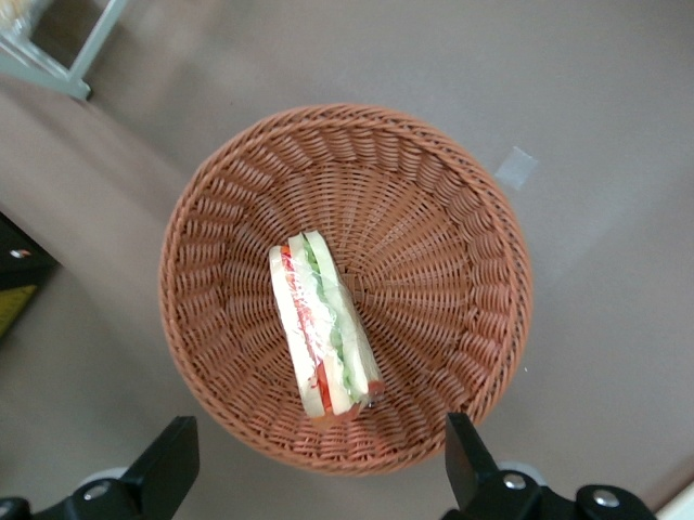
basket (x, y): (217, 217)
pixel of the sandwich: (321, 324)
